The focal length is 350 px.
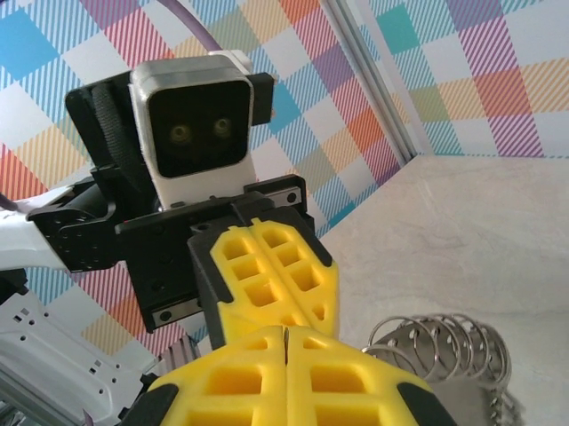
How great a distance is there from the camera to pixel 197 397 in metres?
0.060

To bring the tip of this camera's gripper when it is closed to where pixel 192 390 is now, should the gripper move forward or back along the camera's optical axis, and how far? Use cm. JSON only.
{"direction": "back", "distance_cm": 3.1}

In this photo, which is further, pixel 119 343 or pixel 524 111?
pixel 119 343

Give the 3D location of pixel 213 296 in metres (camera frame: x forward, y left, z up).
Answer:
(0.125, 0.024, -0.030)

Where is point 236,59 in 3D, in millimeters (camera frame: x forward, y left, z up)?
(153, 19, 68)

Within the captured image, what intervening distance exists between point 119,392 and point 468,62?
0.773 metres

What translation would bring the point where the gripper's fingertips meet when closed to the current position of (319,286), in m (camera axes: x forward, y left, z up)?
(0.039, -0.013, 0.008)

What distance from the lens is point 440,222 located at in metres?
0.632

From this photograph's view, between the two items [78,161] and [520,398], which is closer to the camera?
[520,398]

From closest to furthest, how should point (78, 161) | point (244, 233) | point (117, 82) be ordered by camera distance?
point (244, 233), point (117, 82), point (78, 161)

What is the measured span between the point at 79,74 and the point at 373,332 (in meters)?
0.680

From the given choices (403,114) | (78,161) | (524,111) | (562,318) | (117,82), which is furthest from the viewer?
(403,114)

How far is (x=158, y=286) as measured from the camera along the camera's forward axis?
16.8 cm

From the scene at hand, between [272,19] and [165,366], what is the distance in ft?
2.578

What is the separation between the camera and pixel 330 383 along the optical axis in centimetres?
7.2

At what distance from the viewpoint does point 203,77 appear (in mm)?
130

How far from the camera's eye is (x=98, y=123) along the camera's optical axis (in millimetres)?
213

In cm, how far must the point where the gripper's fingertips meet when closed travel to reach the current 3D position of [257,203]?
8.3

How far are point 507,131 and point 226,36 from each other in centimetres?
59.4

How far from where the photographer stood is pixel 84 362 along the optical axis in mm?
415

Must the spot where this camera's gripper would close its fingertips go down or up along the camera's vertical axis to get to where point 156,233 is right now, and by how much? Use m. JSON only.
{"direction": "up", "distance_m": 0.026}

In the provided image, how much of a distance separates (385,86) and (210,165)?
0.817 m

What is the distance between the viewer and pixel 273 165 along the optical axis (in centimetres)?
81.7

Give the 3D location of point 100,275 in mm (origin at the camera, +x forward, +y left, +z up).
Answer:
(716, 372, -127)

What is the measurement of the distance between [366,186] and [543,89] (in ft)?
1.433

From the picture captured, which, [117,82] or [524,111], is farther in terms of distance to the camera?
[524,111]

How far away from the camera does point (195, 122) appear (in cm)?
13.7
